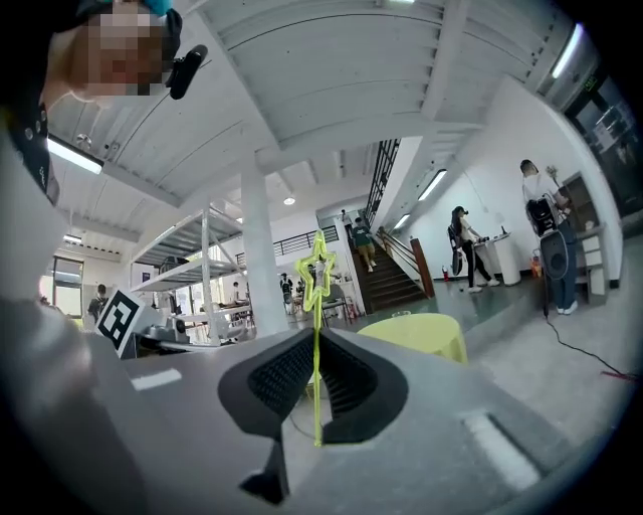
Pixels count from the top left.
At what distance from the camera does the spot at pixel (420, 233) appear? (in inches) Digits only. 175.2
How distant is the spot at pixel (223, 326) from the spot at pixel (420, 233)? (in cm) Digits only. 557.1
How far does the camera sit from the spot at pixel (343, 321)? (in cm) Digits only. 282.5
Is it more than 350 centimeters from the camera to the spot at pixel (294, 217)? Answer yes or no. Yes
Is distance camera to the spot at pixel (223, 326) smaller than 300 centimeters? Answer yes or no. Yes
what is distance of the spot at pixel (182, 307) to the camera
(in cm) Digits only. 442.0
